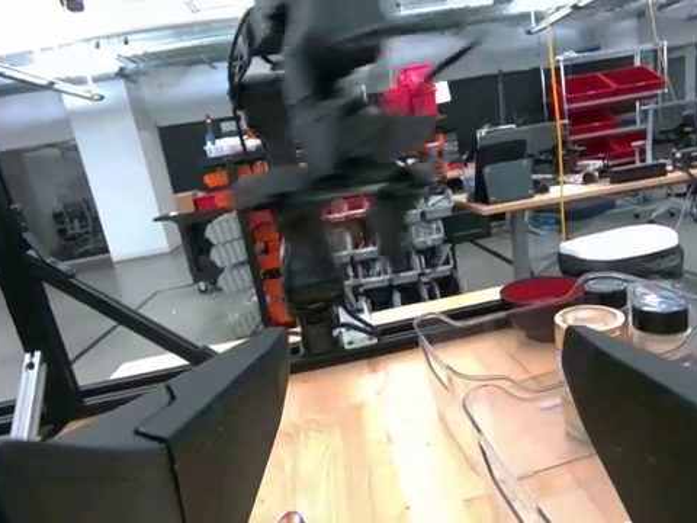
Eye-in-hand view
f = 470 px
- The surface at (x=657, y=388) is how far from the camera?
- 2.8 inches
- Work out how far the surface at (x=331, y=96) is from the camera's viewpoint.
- 14.7 inches
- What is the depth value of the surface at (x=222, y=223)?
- 111.6 inches
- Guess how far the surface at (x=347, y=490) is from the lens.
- 16.7 inches
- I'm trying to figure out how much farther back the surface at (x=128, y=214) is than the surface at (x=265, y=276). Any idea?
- 102.7 inches
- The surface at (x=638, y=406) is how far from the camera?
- 3.0 inches
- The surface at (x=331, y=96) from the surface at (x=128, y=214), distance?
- 220.4 inches
